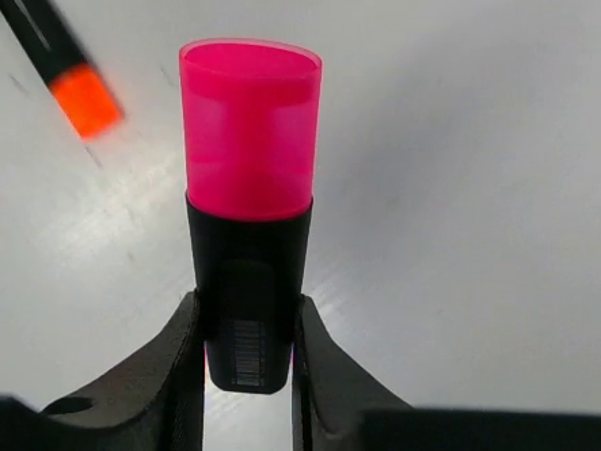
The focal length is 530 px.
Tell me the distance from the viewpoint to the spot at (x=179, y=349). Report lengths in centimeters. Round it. The spot at (x=179, y=349) appears at a camera distance of 10 centimeters.
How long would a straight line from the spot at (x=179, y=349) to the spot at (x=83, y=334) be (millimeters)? Straight-line distance, the spot at (x=179, y=349) to the spot at (x=83, y=334): 252 millimeters.
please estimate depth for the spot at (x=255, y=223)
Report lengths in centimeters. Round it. Looking through the camera, the spot at (x=255, y=223) is about 11 centimeters away.
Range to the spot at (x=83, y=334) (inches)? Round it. Relative to the camera, the spot at (x=83, y=334) sits at a depth of 13 inches.
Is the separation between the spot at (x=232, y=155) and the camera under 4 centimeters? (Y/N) N
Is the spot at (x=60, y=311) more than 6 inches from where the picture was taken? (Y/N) Y
